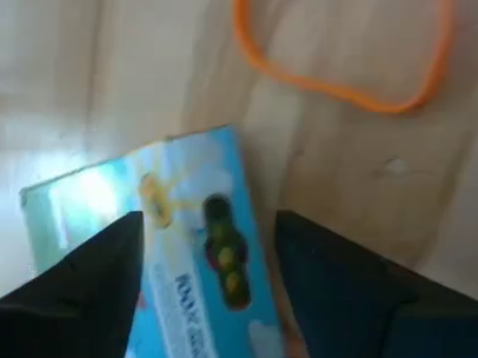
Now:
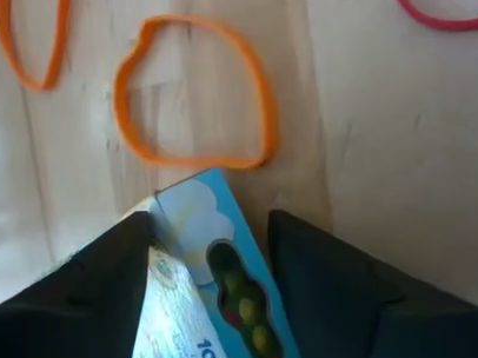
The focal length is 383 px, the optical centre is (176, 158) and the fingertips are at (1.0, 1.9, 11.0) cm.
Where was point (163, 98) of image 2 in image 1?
[290, 11]
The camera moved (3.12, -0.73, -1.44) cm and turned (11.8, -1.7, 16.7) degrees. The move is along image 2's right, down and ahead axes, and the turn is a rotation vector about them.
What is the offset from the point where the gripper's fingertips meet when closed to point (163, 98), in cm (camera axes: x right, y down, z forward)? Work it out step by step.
In image 1: (290, 11)
Lens distortion: small
With the camera's turn undone = (290, 11) rotated by (-11.8, 1.7, -16.7) degrees = (261, 68)
Shift in x = 261 - 163 = 98 px
Pixels from centre = 261 - 176 = 85 px
Depth = (focal length × move right - pixels from centre × move ahead) / shift = (383 × 3.12 - 85 × (-1.44)) / 98 = (1194.96 - (-122.4)) / 98 = 1317.36 / 98 = 13.4 cm
Right of the camera = (x - centre x) × depth / focal length = (163 - 176) × 13.4 / 383 = -0.5 cm
Down from the camera = (y - centre y) × depth / focal length = (98 - 158) × 13.4 / 383 = -2.1 cm
From the fingertips = (right, down, depth) - fingertips = (-0.5, -2.1, 13.4) - (1.0, 1.9, 11.0) = (-1.5, -4.0, 2.4) cm
Between the fingers? no
